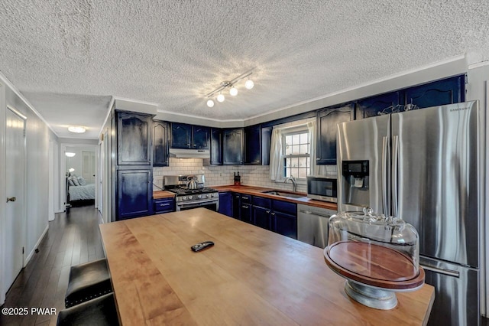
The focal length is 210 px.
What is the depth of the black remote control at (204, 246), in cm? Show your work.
Opposite edges: (191, 250), (214, 242)
Actual span across the view ≈ 15.6 cm
Span in the image = √((214 − 191)² + (250 − 242)²) = 24 px
Distance = focal length × actual span ÷ span in the image = 210 × 15.6 ÷ 24 = 136.5 cm
